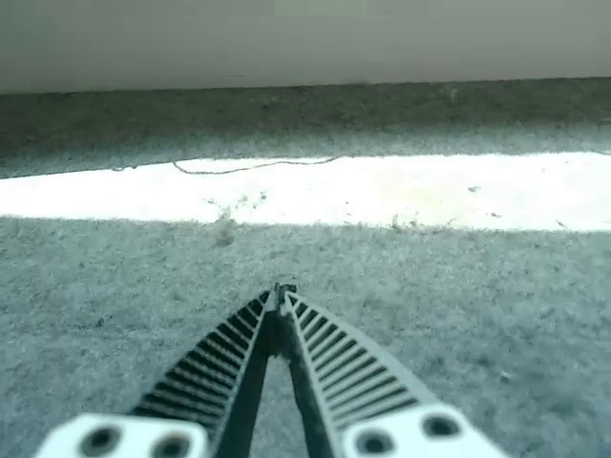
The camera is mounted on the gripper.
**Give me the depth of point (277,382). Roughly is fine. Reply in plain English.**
9 inches or so.

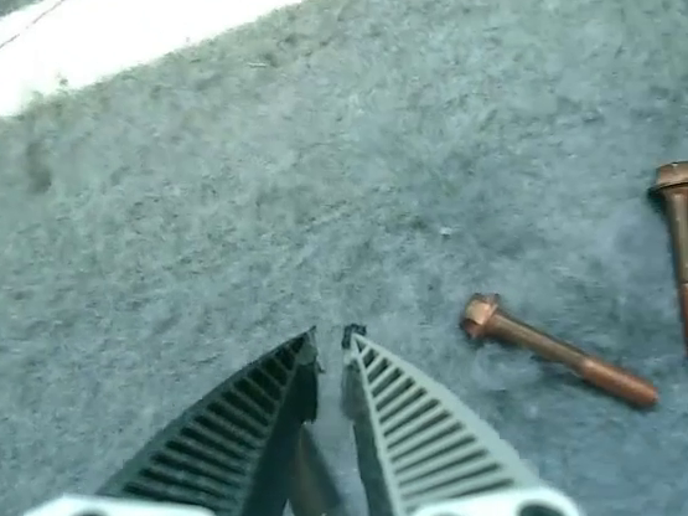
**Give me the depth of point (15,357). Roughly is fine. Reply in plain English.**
10 inches or so.

